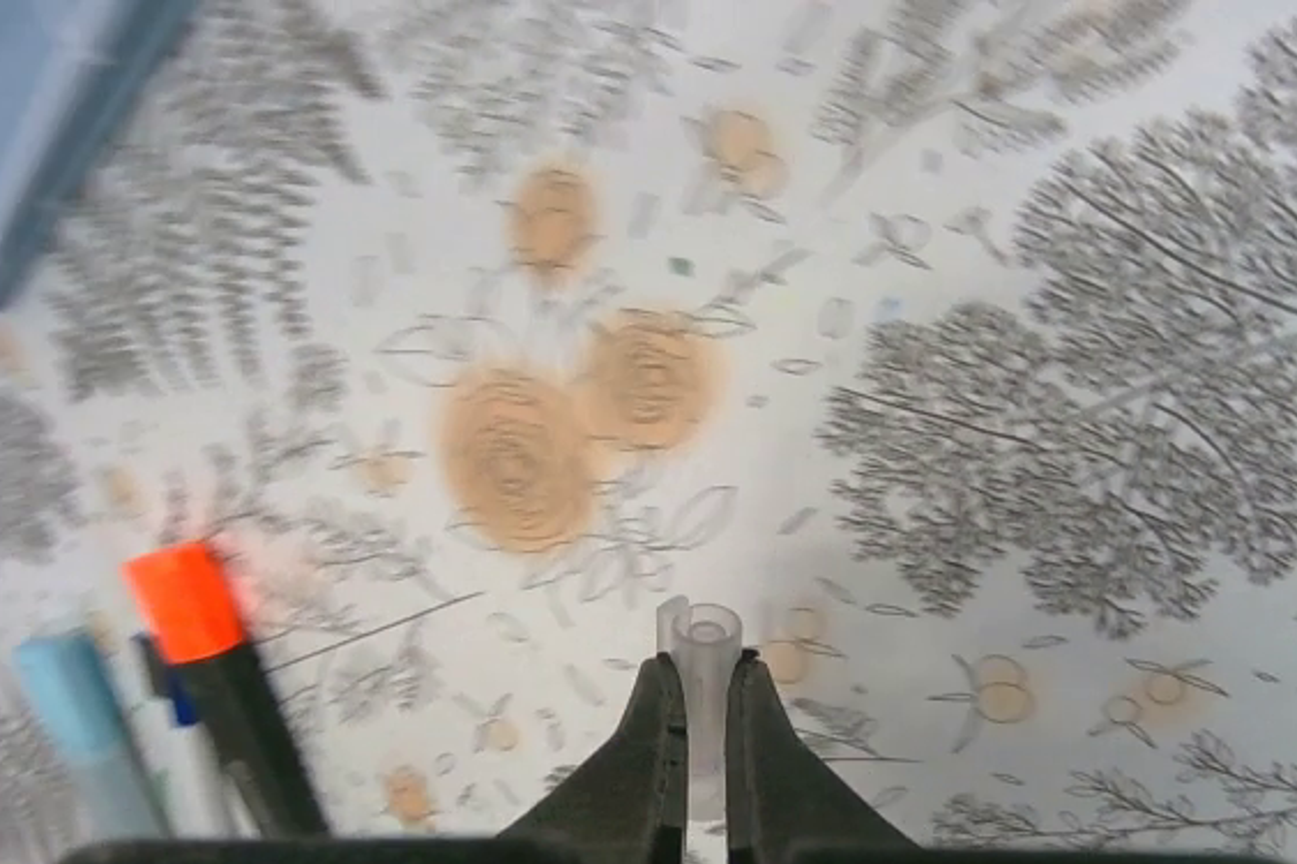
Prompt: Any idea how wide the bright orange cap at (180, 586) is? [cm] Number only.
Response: 2.6

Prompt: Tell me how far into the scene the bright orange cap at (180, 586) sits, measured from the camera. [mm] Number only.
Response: 260

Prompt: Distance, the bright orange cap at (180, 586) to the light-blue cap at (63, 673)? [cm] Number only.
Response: 8.2

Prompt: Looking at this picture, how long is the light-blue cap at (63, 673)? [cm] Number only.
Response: 4.4

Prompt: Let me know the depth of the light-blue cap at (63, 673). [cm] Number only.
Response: 30.0

